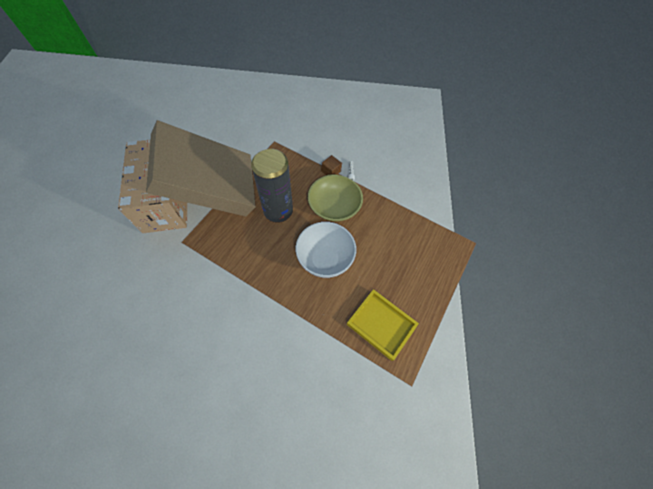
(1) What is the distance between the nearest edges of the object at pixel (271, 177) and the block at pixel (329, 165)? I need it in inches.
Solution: Approximately 3.6 inches
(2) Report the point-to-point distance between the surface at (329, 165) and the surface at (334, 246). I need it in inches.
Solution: Approximately 6.3 inches
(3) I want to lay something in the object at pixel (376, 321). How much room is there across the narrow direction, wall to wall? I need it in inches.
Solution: Approximately 2.3 inches
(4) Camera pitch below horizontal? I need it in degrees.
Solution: Approximately 64 deg
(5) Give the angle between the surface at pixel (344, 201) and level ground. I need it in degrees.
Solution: Approximately 2 deg
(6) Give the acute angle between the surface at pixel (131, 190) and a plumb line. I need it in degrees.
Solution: Approximately 90 deg
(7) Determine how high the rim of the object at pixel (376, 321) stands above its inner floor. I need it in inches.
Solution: Approximately 0.4 inches
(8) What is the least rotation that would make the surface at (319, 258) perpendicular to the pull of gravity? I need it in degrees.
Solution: Approximately 0 deg
